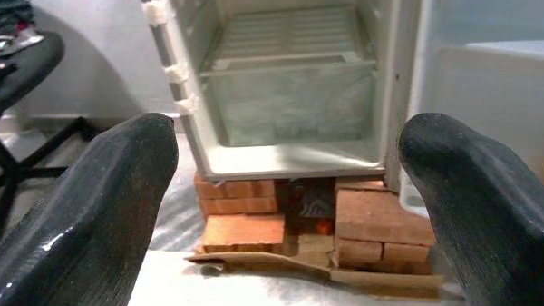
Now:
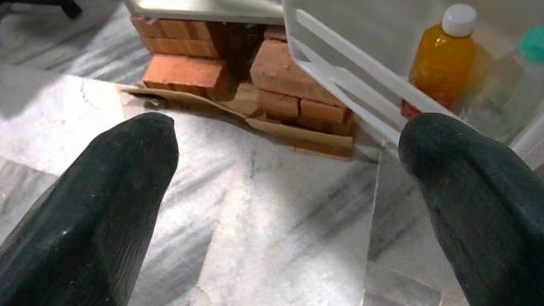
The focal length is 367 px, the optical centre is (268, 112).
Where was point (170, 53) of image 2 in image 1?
[227, 213]
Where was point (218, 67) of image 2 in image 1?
[281, 222]
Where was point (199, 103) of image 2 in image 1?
[264, 262]
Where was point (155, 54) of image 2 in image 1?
[210, 215]
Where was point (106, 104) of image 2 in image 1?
[158, 277]
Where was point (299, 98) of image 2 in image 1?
[383, 242]
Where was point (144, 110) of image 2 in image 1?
[203, 277]
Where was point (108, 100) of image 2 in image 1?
[159, 272]
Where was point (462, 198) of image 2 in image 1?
on the gripper
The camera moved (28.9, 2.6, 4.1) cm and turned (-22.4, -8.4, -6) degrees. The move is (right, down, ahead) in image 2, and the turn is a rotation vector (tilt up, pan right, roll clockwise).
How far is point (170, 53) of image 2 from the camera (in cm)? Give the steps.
In image 1: (227, 213)
Lens distortion: small
With the camera's turn undone = (227, 213) rotated by (22.4, 8.4, 6) degrees = (279, 65)
Disparity in x = 279 − 170 = 109 px
Pixels from centre = 279 − 268 = 11 px
Depth = (focal length × move right − pixels from centre × move ahead) ÷ disparity = (367 × 28.9 − 11 × 4.1) ÷ 109 = (10606.3 − 45.1) ÷ 109 = 10561.2 ÷ 109 = 96.9 cm
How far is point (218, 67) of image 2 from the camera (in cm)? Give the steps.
In image 1: (281, 222)
Lens distortion: small
With the camera's turn undone = (281, 222) rotated by (22.4, 8.4, 6) degrees = (331, 79)
Disparity in x = 331 − 218 = 113 px
Pixels from centre = 331 − 268 = 63 px
Depth = (focal length × move right − pixels from centre × move ahead) ÷ disparity = (367 × 28.9 − 63 × 4.1) ÷ 113 = (10606.3 − 258.3) ÷ 113 = 10348 ÷ 113 = 91.6 cm
